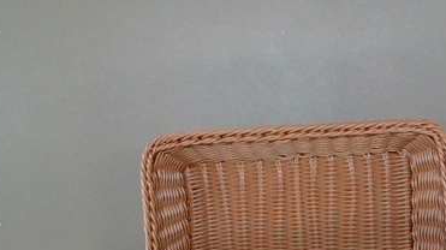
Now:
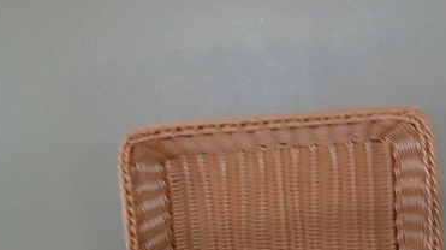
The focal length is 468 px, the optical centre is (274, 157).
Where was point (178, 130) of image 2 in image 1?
[199, 138]
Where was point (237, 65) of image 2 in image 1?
[257, 76]
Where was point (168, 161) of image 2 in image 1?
[189, 169]
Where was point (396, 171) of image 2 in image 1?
[413, 183]
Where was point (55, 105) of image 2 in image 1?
[80, 112]
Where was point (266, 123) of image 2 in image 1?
[286, 133]
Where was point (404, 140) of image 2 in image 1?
[422, 152]
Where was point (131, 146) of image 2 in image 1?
[153, 153]
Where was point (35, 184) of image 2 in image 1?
[58, 189]
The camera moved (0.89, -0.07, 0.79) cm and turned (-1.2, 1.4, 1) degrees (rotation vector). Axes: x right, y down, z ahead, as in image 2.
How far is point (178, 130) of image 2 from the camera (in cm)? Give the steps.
Same point in image 1: (199, 138)
Lens distortion: small
Without the rotation = (199, 138) rotated by (1.2, -1.4, -1) degrees = (187, 129)
Parallax in x = 187 - 178 = 9 px, too small to triangulate
Depth ≈ 51.7 cm
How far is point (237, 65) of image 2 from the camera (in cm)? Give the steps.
Same point in image 1: (257, 76)
Lens distortion: small
Without the rotation = (257, 76) rotated by (1.2, -1.4, -1) degrees = (244, 66)
Parallax in x = 244 - 237 = 7 px, too small to triangulate
Depth ≈ 56.3 cm
